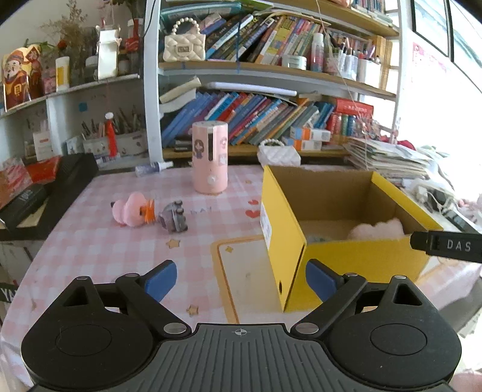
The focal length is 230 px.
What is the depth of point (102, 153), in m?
0.733
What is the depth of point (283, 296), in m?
0.270
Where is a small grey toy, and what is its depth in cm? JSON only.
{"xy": [173, 217], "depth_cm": 39.5}
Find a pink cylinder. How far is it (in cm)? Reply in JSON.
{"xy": [209, 157], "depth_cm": 49.8}
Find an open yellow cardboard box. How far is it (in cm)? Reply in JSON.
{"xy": [361, 256], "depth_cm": 22.8}
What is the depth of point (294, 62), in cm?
61.9
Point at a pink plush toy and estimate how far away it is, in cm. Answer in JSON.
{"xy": [377, 231], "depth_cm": 33.0}
